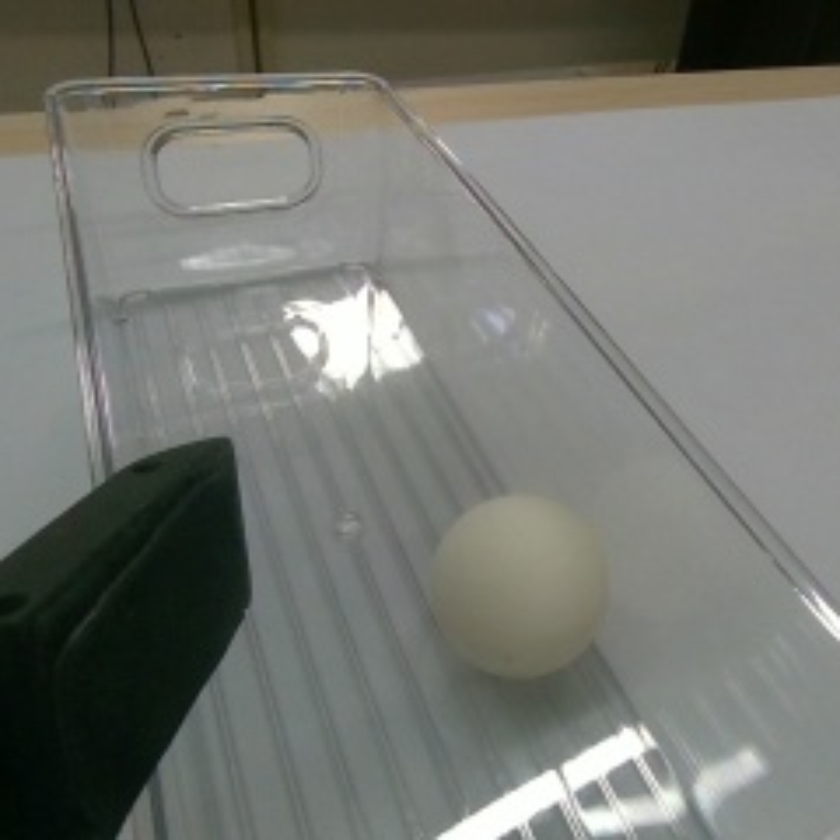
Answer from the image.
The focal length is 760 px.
In camera-relative terms, what left/right, up/down and forward/back movement carries the ball located at (519, 582) to the position of the tray located at (211, 264)? left by 116 millimeters, up by 93 millimeters, forward by 126 millimeters
Is the ball narrow enough to fit between gripper fingers that open to 95 millimeters? Yes or no? yes
